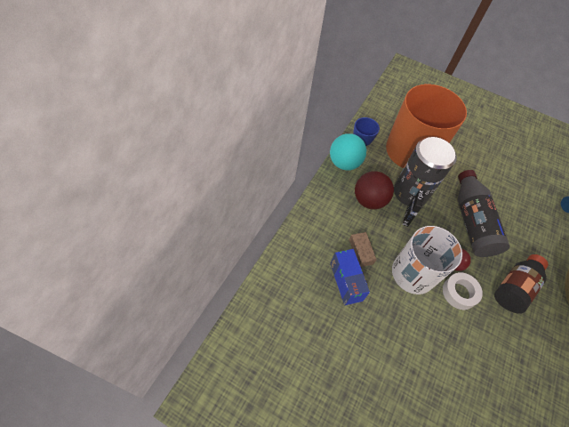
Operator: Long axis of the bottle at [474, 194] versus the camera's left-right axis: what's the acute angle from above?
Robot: Around 88°
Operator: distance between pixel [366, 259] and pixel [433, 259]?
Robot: Around 113 millimeters
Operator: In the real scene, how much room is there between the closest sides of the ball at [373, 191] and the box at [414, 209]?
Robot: Around 34 millimeters
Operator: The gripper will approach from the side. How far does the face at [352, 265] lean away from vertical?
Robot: Around 90°
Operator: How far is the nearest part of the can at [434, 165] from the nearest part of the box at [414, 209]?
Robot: Around 7 millimeters
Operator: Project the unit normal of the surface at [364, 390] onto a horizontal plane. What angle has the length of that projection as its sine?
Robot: Around 0°
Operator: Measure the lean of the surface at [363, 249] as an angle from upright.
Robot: Around 89°
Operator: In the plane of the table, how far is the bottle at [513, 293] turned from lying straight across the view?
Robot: Around 45°
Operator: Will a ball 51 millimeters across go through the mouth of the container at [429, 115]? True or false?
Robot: True
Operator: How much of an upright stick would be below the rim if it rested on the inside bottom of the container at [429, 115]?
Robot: Around 115 millimeters
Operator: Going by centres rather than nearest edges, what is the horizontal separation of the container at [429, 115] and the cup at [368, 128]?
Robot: Around 99 millimeters
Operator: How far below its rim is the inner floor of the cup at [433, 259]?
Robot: Around 89 millimeters
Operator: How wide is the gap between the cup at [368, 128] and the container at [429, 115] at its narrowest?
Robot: Around 22 millimeters
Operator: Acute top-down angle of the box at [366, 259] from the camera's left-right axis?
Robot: Around 77°
